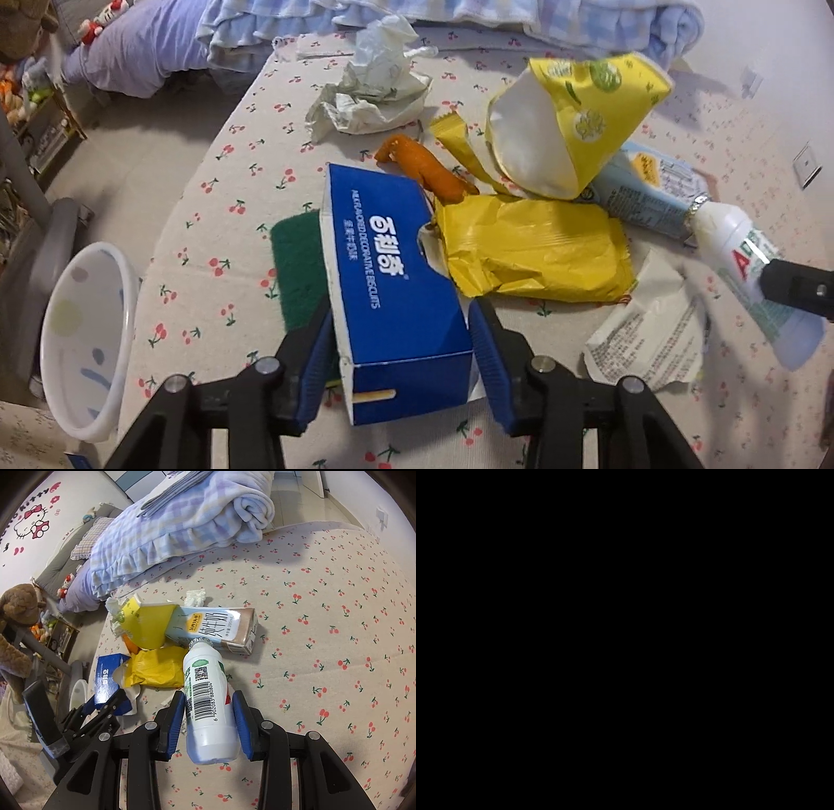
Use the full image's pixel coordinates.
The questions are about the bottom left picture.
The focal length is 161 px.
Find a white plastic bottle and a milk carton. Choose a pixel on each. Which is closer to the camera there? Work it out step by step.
White plastic bottle: pixel (208, 703), depth ≈ 10.5 cm
Milk carton: pixel (216, 630), depth ≈ 18.6 cm
Depths: 10.5 < 18.6
Closer: white plastic bottle
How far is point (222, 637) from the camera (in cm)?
17.9
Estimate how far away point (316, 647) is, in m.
0.162
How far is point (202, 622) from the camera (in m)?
0.199
